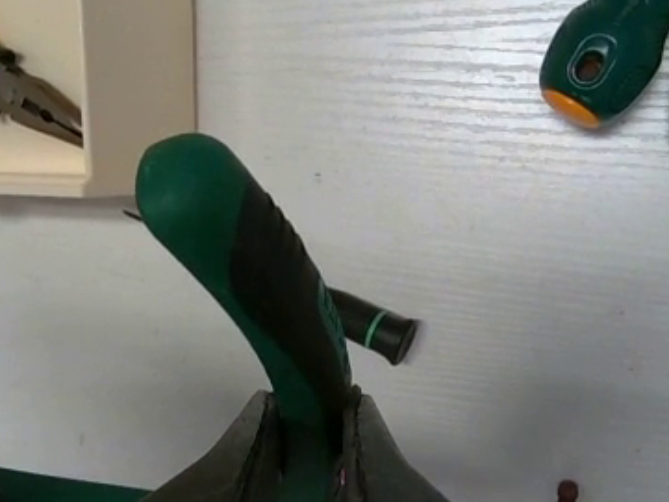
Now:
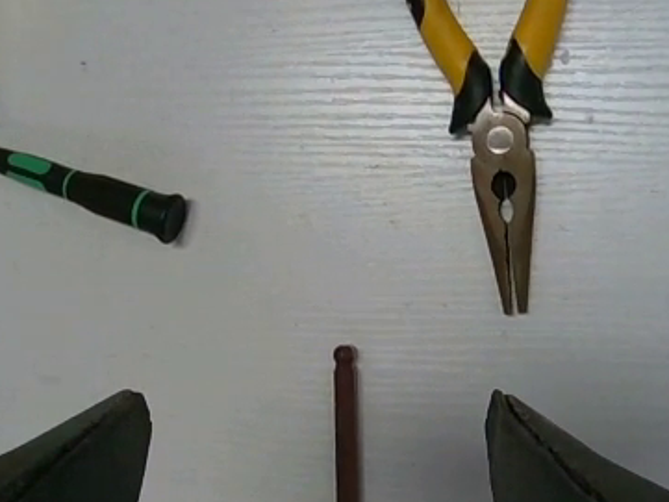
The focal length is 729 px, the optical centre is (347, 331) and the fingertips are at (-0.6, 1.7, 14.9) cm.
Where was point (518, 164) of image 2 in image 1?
out of view
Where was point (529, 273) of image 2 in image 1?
out of view
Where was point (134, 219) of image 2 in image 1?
[368, 340]
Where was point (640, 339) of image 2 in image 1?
out of view
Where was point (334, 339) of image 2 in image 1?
[554, 472]
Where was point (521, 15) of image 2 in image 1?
out of view
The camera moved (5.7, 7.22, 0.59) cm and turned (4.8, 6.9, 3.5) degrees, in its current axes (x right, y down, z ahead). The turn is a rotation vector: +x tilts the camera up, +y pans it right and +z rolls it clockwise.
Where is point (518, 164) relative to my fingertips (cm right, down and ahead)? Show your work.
In image 1: out of view, so can't triangulate
Estimated depth ~ 24.6 cm
Right of the camera = (x - centre x) * depth / focal length = (518 - 347) * 24.6 / 729 = 5.8 cm
Down from the camera = (y - centre y) * depth / focal length = (164 - 331) * 24.6 / 729 = -5.6 cm
From the fingertips = (right, down, depth) - fingertips = (5.8, -5.6, 24.6) - (-0.6, 1.7, 14.9) = (6.4, -7.3, 9.7) cm
Between the fingers? no
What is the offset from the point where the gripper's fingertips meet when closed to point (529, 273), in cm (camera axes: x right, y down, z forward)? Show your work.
In image 1: out of view, so can't triangulate
Estimated depth ~ 25.8 cm
Right of the camera = (x - centre x) * depth / focal length = (529 - 347) * 25.8 / 729 = 6.4 cm
Down from the camera = (y - centre y) * depth / focal length = (273 - 331) * 25.8 / 729 = -2.1 cm
From the fingertips = (right, down, depth) - fingertips = (6.4, -2.1, 25.8) - (-0.6, 1.7, 14.9) = (7.0, -3.8, 10.9) cm
Between the fingers? no
